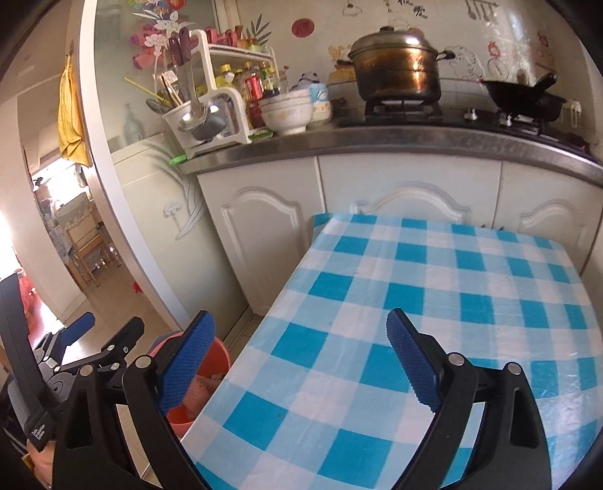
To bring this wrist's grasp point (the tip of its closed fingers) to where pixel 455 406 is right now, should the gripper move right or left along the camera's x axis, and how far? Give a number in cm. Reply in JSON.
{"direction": "right", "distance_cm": 4.5}

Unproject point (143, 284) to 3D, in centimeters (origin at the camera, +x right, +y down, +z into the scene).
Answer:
(-56.1, 12.1, 67.1)

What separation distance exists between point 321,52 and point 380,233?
84.6 cm

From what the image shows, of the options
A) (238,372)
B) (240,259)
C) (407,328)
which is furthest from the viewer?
(240,259)

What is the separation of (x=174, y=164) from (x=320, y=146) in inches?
18.06

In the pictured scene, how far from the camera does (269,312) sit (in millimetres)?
334

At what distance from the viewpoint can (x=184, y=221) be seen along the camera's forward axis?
0.741 m

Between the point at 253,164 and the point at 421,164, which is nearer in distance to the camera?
the point at 421,164

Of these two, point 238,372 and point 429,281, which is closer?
point 238,372

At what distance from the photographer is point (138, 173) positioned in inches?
21.68

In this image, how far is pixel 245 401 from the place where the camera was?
217mm

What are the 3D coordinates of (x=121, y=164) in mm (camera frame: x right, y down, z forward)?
(-532, -250, 491)

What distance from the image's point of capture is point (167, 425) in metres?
0.043

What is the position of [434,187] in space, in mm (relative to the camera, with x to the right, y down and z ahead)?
(279, -131, 424)

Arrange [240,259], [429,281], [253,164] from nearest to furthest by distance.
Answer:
[429,281] → [253,164] → [240,259]

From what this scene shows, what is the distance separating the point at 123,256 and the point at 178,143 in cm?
44.5

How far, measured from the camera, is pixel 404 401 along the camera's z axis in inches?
7.41

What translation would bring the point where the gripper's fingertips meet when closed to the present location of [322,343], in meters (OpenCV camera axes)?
(0.023, 0.081, 0.143)

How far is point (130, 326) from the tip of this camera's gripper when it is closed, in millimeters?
153

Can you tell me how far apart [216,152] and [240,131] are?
9.8 cm

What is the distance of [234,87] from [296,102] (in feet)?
0.571

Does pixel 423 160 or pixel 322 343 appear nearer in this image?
pixel 322 343

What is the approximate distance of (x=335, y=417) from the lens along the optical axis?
0.191 meters

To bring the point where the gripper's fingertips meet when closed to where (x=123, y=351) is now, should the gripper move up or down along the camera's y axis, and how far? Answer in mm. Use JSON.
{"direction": "down", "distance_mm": 43}

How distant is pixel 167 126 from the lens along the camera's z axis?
608 mm

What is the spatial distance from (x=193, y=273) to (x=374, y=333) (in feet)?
2.378

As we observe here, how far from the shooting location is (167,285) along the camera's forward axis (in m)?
0.656
